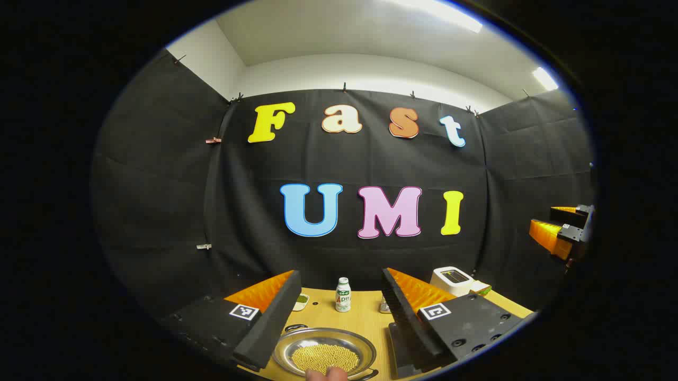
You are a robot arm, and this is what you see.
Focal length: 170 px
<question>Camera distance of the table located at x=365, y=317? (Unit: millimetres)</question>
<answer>Approximately 505 mm.</answer>
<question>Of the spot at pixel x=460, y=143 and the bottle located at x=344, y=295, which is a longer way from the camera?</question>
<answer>The spot at pixel x=460, y=143 lies farther out.</answer>
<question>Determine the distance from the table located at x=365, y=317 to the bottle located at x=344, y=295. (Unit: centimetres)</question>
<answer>About 15.3 cm.</answer>
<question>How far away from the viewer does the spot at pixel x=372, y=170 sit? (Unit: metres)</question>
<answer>0.887 m from the camera.</answer>
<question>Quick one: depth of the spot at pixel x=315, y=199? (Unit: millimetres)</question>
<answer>It's roughly 872 mm from the lens.</answer>
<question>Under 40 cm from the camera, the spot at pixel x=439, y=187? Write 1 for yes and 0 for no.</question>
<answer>0</answer>
